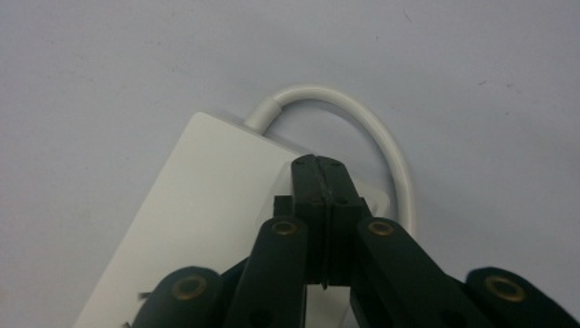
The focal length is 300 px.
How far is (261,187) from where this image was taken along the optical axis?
0.368 ft

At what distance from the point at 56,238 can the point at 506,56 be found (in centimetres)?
23.3

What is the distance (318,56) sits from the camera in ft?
0.492

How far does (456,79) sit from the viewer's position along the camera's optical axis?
0.146 m

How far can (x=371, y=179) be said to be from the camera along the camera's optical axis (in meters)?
0.137

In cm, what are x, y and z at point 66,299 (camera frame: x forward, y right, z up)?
(12.8, -9.7, -5.9)

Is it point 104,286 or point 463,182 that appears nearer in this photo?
point 104,286

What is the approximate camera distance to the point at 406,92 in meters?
0.145

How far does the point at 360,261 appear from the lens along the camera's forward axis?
0.069 meters

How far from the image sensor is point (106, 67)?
0.494 feet

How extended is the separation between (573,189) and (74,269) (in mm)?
228

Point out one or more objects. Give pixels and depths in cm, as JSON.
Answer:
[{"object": "power strip", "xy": [205, 198], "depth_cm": 11.2}]

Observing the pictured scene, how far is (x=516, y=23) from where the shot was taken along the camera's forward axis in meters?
0.152

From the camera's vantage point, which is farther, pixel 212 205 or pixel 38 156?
pixel 38 156

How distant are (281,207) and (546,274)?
0.414 feet

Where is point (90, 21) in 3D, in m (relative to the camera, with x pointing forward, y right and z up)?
(0.156, -0.105, 0.076)

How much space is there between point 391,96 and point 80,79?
15.7 cm
